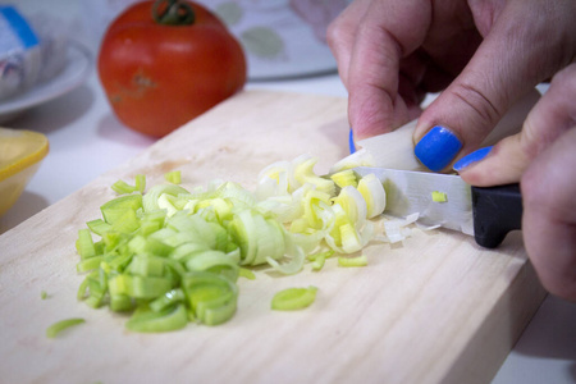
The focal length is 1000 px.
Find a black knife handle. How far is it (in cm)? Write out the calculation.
Position in the image: (496, 213)
Opposite edges: (484, 246), (508, 184)
Size in pixels = sqrt((508 - 484)^2 + (246 - 184)^2) = 66 px
Physical size: about 2.7 cm
Distance = focal length * physical size / size in pixels = 1000 * 2.7 / 66 = 40.9 cm
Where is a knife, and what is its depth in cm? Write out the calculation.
Position in the image: (456, 204)
Opposite edges: (353, 169), (521, 220)
Size in pixels = sqrt((521 - 353)^2 + (220 - 169)^2) = 176 px
Physical size: about 7.6 cm
Distance = focal length * physical size / size in pixels = 1000 * 7.6 / 176 = 43.2 cm
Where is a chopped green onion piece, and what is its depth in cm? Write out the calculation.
Position in the image: (293, 298)
Opposite edges: (272, 304), (315, 293)
Size in pixels = sqrt((315 - 272)^2 + (304 - 293)^2) = 44 px
Physical size: about 1.8 cm
Distance = focal length * physical size / size in pixels = 1000 * 1.8 / 44 = 40.9 cm
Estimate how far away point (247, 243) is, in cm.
41.9
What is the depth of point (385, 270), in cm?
41.9
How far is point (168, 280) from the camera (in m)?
0.396
